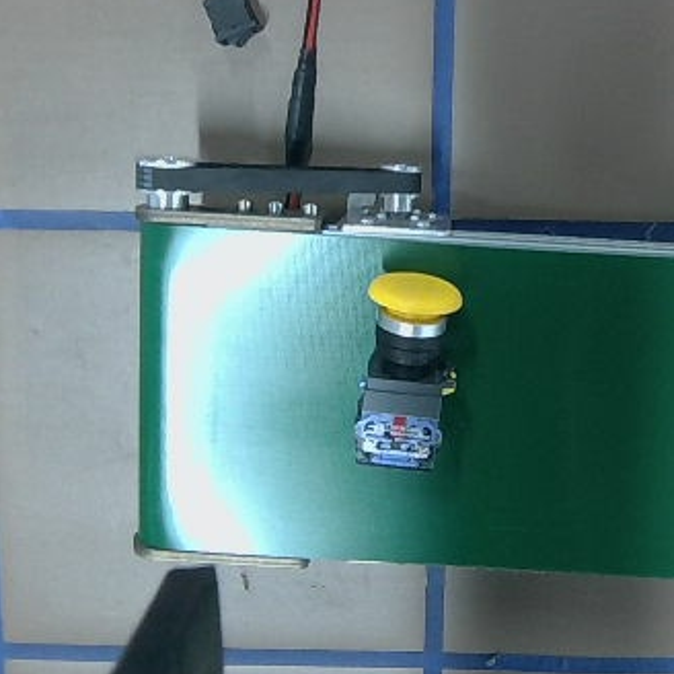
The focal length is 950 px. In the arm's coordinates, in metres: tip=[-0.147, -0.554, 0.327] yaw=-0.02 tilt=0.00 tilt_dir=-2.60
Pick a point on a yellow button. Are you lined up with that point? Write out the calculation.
Yellow button: pixel (412, 296)
Spot straight below the gripper: (463, 307)
Error right in the picture ≈ -0.022 m
Error up in the picture ≈ 0.006 m
Picture right, in the arm's axes = (cos(yaw), sin(yaw)) = (cos(-0.02), sin(-0.02)) = (1.000, -0.020)
Picture up, in the arm's axes = (-sin(yaw), cos(yaw)) = (0.020, 1.000)
Move = error right · picture right + error up · picture up = -0.022 · (1.000, -0.020) + 0.006 · (0.020, 1.000) = (-0.022, 0.006) m
Target = tip + move = (-0.147, -0.554) + (-0.022, 0.006) = (-0.169, -0.548) m
Distance to move = √((-0.022)² + 0.006²) = 0.023 m
Lined up (within 0.02 m)? 0.023 ≥ 0.02, so no
